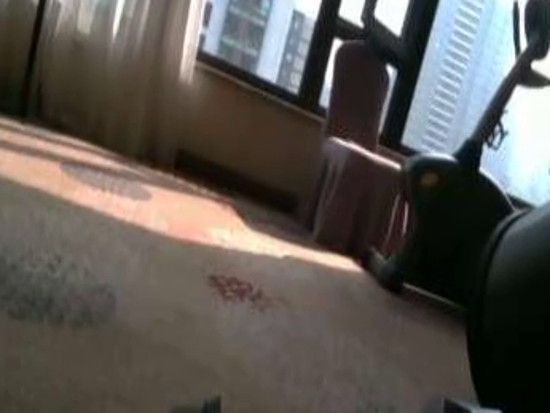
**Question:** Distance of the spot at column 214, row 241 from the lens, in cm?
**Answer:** approximately 200.0 cm

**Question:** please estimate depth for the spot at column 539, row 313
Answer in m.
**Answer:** approximately 0.416 m

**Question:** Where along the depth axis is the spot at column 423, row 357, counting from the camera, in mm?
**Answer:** approximately 1680 mm

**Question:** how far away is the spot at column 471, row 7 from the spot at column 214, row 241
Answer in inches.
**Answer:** approximately 96.7 in

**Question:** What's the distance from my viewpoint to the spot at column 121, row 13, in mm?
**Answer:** approximately 2874 mm

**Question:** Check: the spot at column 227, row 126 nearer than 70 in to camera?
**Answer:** no

